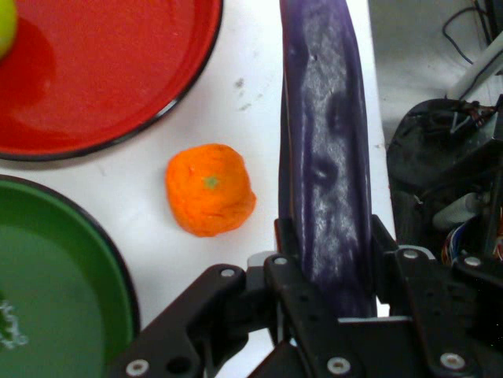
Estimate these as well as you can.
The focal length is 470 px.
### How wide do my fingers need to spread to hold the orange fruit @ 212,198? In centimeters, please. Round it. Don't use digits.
Five centimetres

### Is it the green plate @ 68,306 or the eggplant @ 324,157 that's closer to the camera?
The eggplant

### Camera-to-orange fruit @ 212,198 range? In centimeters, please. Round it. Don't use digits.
Twenty-nine centimetres

